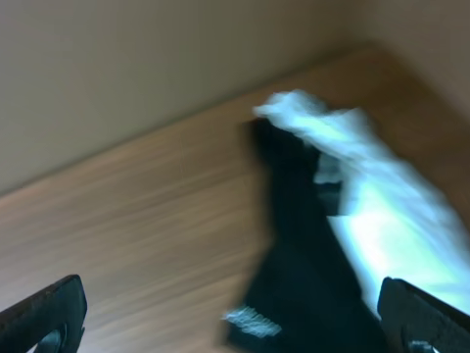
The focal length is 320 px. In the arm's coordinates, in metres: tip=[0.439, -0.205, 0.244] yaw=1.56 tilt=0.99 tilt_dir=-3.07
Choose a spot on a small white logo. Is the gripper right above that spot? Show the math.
Small white logo: at (256, 325)
Going straight down, the gripper lands at: (270, 346)
Offset right in the image ≈ -0.014 m
Offset up in the image ≈ 0.019 m
Image right, in the arm's axes = (cos(yaw), sin(yaw)) = (cos(1.56), sin(1.56)) = (0.011, 1.000)
Image up, in the arm's axes = (-sin(yaw), cos(yaw)) = (-1.000, 0.011)
Move = offset right * image right + offset up * image up = -0.014 * (0.011, 1.000) + 0.019 * (-1.000, 0.011) = (-0.019, -0.014) m
Goal = tip + move = (0.439, -0.205) + (-0.019, -0.014) = (0.420, -0.219) m
Length of the move = sqrt((-0.019)^2 + (-0.014)^2) = 0.024 m
Lined up (within 0.02 m)? 0.024 >= 0.02, so no
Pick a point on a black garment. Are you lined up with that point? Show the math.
Black garment: at (304, 294)
Going straight down, the gripper lands at: (270, 346)
Offset right in the image ≈ 0.036 m
Offset up in the image ≈ 0.045 m
Image right, in the arm's axes = (cos(yaw), sin(yaw)) = (cos(1.56), sin(1.56)) = (0.011, 1.000)
Image up, in the arm's axes = (-sin(yaw), cos(yaw)) = (-1.000, 0.011)
Move = offset right * image right + offset up * image up = 0.036 * (0.011, 1.000) + 0.045 * (-1.000, 0.011) = (-0.045, 0.036) m
Goal = tip + move = (0.439, -0.205) + (-0.045, 0.036) = (0.394, -0.169) m
Length of the move = sqrt((-0.045)^2 + 0.036^2) = 0.058 m
Lined up (within 0.02 m)? 0.058 >= 0.02, so no
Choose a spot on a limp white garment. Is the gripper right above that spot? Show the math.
Limp white garment: at (401, 234)
Going straight down, the gripper lands at: (270, 346)
Offset right in the image ≈ 0.129 m
Offset up in the image ≈ 0.090 m
Image right, in the arm's axes = (cos(yaw), sin(yaw)) = (cos(1.56), sin(1.56)) = (0.011, 1.000)
Image up, in the arm's axes = (-sin(yaw), cos(yaw)) = (-1.000, 0.011)
Move = offset right * image right + offset up * image up = 0.129 * (0.011, 1.000) + 0.090 * (-1.000, 0.011) = (-0.089, 0.130) m
Goal = tip + move = (0.439, -0.205) + (-0.089, 0.130) = (0.350, -0.075) m
Length of the move = sqrt((-0.089)^2 + 0.130^2) = 0.158 m
Lined up (within 0.02 m)? 0.158 >= 0.02, so no
